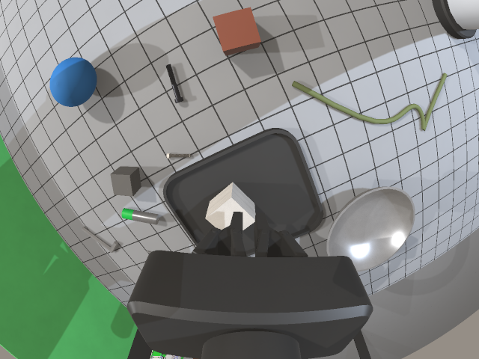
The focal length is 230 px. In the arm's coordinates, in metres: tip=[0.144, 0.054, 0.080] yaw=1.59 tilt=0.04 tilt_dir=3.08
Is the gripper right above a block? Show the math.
Block: pixel (228, 205)
Where the gripper would land: (247, 184)
Error right in the image ≈ -0.019 m
Error up in the image ≈ -0.008 m
Image right, in the arm's axes = (cos(yaw), sin(yaw)) = (cos(1.59), sin(1.59)) = (-0.019, 1.000)
Image up, in the arm's axes = (-sin(yaw), cos(yaw)) = (-1.000, -0.019)
Move = error right · image right + error up · image up = -0.019 · (-0.019, 1.000) + (-0.008) · (-1.000, -0.019) = (0.008, -0.019) m
New position = tip + move = (0.144, 0.054) + (0.008, -0.019) = (0.152, 0.035) m
Distance to move = √(0.008² + (-0.019)²) = 0.021 m
Lined up (within 0.02 m)? 0.021 ≥ 0.02, so no
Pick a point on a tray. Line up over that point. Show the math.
Tray: pixel (259, 176)
Where the gripper would land: (247, 184)
Error right in the image ≈ 0.013 m
Error up in the image ≈ 0.010 m
Image right, in the arm's axes = (cos(yaw), sin(yaw)) = (cos(1.59), sin(1.59)) = (-0.019, 1.000)
Image up, in the arm's axes = (-sin(yaw), cos(yaw)) = (-1.000, -0.019)
Move = error right · image right + error up · image up = 0.013 · (-0.019, 1.000) + 0.010 · (-1.000, -0.019) = (-0.010, 0.013) m
New position = tip + move = (0.144, 0.054) + (-0.010, 0.013) = (0.134, 0.067) m
Distance to move = √((-0.010)² + 0.013²) = 0.016 m
Lined up before moving (within 0.02 m)? 0.016 < 0.02, so yes
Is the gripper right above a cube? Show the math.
Cube: pixel (237, 31)
Where the gripper would land: (247, 184)
Error right in the image ≈ -0.018 m
Error up in the image ≈ 0.161 m
Image right, in the arm's axes = (cos(yaw), sin(yaw)) = (cos(1.59), sin(1.59)) = (-0.019, 1.000)
Image up, in the arm's axes = (-sin(yaw), cos(yaw)) = (-1.000, -0.019)
Move = error right · image right + error up · image up = -0.018 · (-0.019, 1.000) + 0.161 · (-1.000, -0.019) = (-0.161, -0.021) m
New position = tip + move = (0.144, 0.054) + (-0.161, -0.021) = (-0.017, 0.033) m
Distance to move = √((-0.161)² + (-0.021)²) = 0.162 m
Lined up (within 0.02 m)? 0.162 ≥ 0.02, so no
